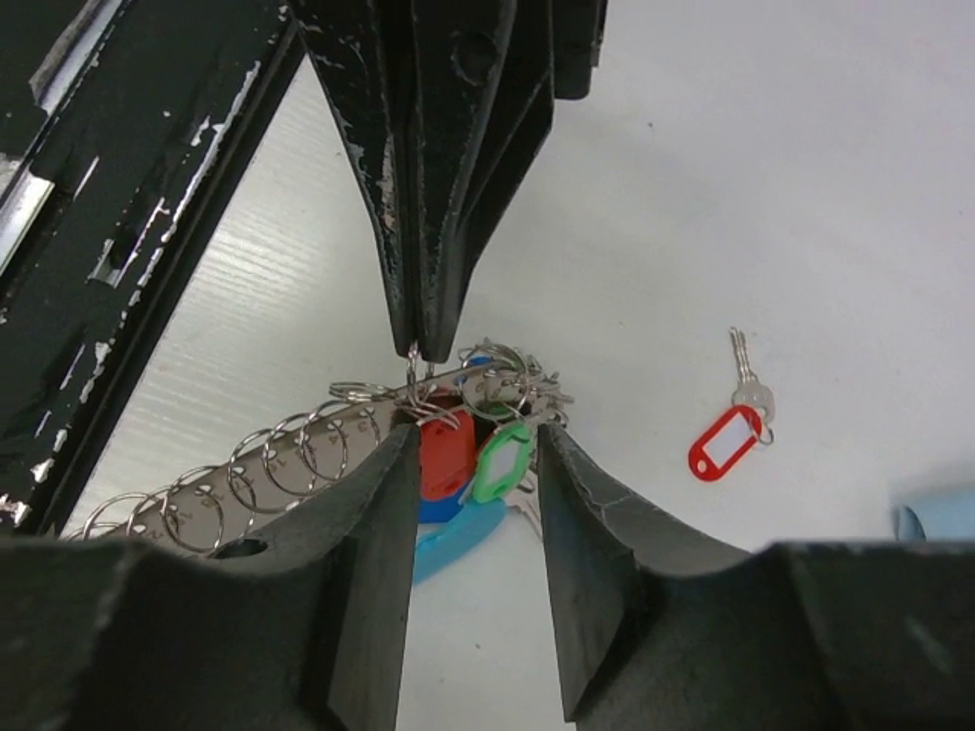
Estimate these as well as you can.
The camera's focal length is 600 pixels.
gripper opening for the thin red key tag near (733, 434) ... 22 mm
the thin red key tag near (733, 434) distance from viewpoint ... 305 mm
